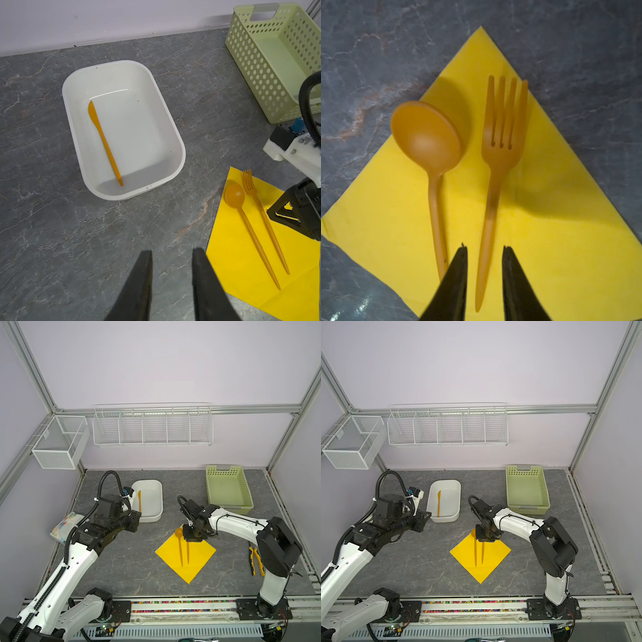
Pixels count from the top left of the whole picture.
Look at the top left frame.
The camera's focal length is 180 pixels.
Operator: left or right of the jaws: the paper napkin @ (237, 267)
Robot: right
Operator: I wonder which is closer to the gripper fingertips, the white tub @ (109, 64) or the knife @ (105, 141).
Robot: the knife
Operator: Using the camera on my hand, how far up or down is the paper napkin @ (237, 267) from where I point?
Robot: down by 8 inches
